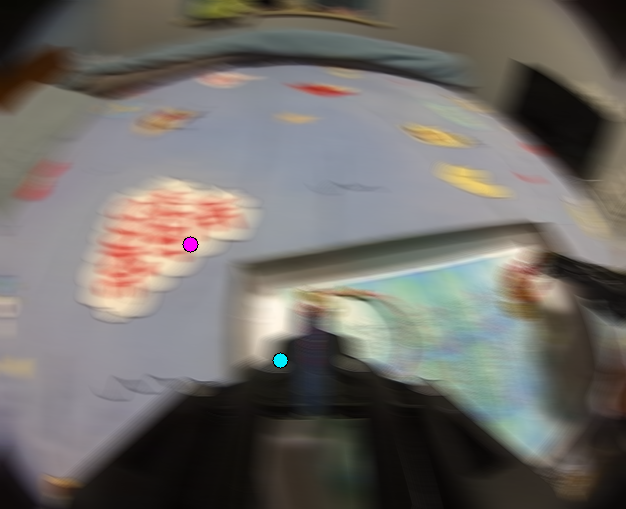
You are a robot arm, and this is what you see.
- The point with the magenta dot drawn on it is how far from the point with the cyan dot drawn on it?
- 0.13 meters
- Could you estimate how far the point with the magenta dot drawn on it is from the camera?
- 0.17 meters
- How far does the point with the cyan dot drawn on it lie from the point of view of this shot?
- 0.08 meters
